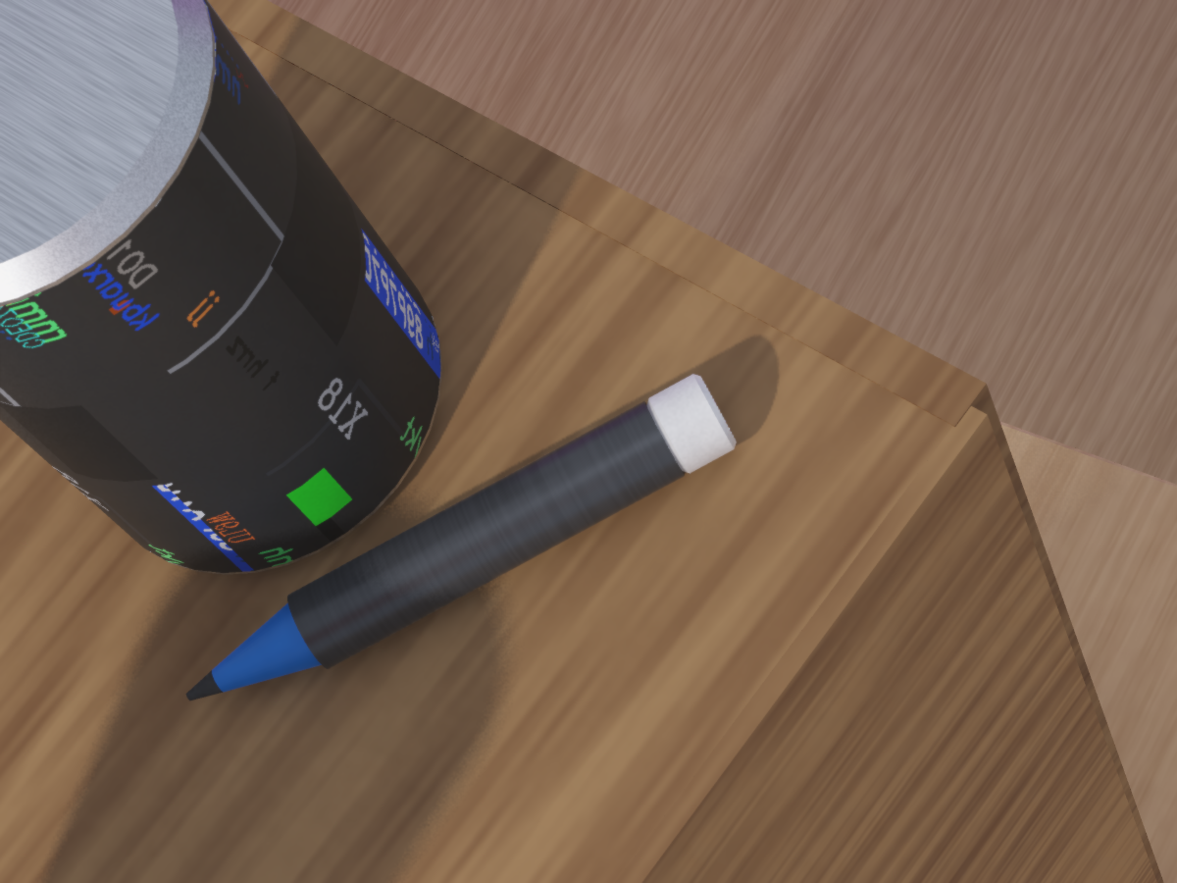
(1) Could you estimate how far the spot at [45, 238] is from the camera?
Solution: Roughly 372 mm.
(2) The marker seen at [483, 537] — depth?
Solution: Roughly 437 mm.
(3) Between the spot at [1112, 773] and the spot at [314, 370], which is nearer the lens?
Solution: The spot at [314, 370].
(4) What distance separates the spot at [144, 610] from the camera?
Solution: Roughly 470 mm.
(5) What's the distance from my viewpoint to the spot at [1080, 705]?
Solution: Roughly 550 mm.
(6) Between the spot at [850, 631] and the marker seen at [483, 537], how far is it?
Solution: Roughly 68 mm.
